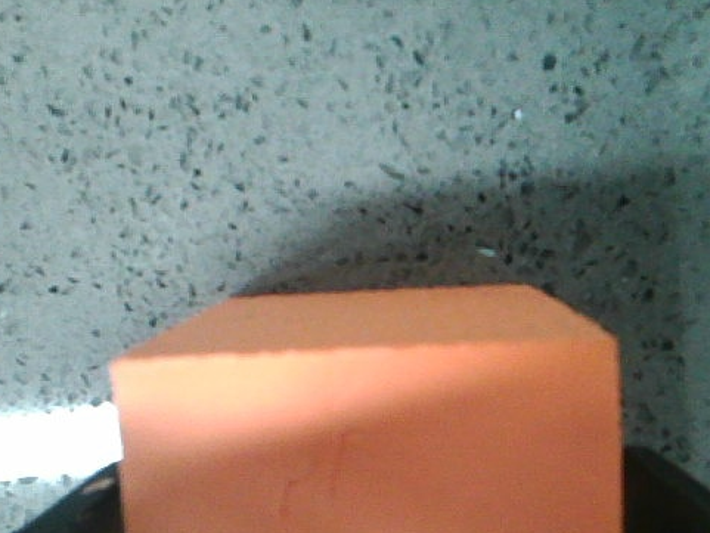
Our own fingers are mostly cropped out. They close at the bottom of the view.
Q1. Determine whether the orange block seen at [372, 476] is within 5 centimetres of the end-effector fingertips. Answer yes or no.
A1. yes

